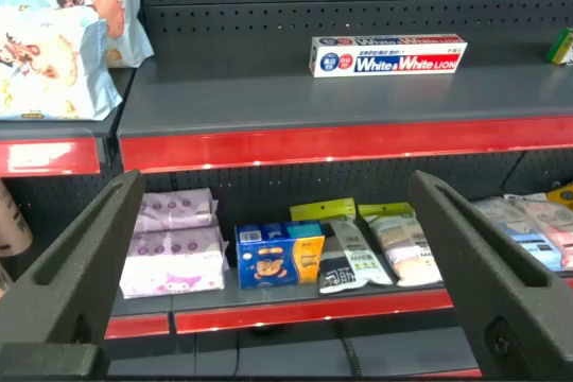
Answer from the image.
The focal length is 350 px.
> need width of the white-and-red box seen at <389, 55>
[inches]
I'd say 2.1 in.
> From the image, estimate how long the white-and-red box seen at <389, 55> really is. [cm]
That's around 22.3 cm.
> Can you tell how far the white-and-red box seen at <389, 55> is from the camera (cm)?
48.7 cm.
